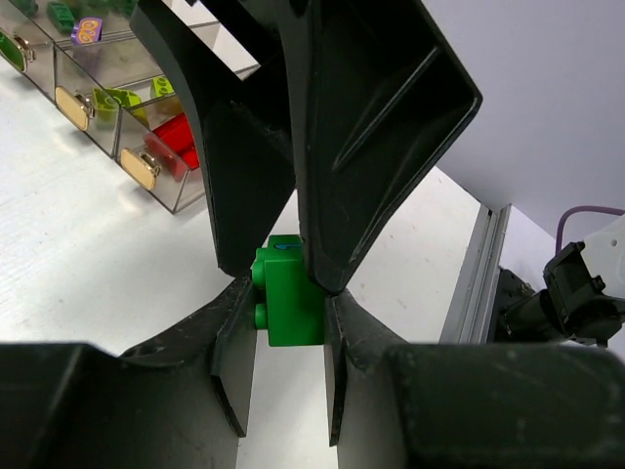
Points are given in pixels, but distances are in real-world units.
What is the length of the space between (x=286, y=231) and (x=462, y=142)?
415mm

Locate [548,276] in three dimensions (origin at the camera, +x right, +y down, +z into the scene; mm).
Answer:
(271, 42, 423)

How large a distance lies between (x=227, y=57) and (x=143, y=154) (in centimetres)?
24.0

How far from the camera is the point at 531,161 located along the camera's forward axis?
2.068 ft

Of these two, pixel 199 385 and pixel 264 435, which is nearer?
pixel 199 385

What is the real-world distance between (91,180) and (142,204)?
0.048 metres

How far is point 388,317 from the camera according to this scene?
0.412 metres

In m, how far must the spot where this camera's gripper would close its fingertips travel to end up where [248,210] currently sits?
0.042

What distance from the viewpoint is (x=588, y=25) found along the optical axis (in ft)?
1.674

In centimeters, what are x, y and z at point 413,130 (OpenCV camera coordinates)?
(3.6, -3.6, 12.7)

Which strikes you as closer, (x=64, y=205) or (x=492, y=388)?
(x=492, y=388)

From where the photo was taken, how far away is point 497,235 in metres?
0.616

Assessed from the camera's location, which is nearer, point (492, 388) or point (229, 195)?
point (492, 388)

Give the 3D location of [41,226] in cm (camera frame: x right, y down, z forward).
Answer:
(-20.8, -0.9, 29.9)

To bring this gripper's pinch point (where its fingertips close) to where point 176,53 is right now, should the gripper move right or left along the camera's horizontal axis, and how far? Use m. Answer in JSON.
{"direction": "left", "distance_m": 0.047}

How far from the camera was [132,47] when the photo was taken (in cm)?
39.0

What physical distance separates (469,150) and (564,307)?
352 millimetres

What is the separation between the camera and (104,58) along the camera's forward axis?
37.2cm

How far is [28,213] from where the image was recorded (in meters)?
0.299

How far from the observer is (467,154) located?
669 mm

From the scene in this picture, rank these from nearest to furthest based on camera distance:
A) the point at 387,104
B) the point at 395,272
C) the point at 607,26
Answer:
the point at 387,104
the point at 395,272
the point at 607,26

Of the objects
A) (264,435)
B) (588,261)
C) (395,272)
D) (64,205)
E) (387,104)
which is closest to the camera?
(387,104)

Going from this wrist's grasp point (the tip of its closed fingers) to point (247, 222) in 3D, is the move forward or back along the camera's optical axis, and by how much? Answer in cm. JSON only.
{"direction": "forward", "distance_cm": 2.2}

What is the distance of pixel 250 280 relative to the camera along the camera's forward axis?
13.2 cm

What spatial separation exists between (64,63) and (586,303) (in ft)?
1.739

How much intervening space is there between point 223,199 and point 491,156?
61.8 centimetres

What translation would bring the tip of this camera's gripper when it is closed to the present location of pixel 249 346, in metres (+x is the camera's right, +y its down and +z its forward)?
(-0.011, 0.016, -0.034)
